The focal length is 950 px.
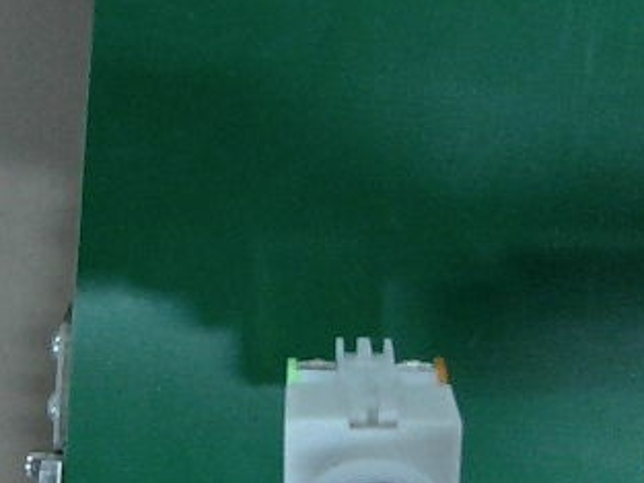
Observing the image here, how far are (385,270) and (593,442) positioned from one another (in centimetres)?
7.1

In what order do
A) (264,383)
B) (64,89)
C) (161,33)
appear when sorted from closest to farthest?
(161,33) → (264,383) → (64,89)

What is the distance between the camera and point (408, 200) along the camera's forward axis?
22.8 cm

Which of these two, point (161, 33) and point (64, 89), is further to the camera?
point (64, 89)

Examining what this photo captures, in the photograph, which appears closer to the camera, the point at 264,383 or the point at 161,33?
the point at 161,33

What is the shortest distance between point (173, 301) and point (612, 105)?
11.5 cm

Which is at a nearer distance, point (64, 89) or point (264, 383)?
point (264, 383)

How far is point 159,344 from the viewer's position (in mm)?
230

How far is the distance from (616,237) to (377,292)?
6.0cm

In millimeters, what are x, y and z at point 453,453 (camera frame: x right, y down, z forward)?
(22, 36, 164)

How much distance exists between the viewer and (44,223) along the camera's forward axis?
291mm

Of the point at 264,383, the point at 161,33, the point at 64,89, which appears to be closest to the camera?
the point at 161,33

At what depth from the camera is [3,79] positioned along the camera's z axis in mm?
280

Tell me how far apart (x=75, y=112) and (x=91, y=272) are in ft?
0.259

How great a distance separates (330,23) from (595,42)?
63mm

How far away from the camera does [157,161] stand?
0.220 meters

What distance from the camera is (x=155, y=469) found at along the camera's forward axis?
0.236 metres

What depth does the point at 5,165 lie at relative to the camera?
28.6 centimetres

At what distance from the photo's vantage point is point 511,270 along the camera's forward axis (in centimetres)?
23.5

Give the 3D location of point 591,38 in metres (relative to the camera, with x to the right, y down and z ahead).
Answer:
(0.064, -0.048, 0.225)

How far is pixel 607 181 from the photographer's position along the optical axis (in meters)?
0.232

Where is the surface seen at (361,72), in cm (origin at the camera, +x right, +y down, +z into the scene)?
(0.9, -3.9, 22.1)

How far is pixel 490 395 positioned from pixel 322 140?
0.077 m
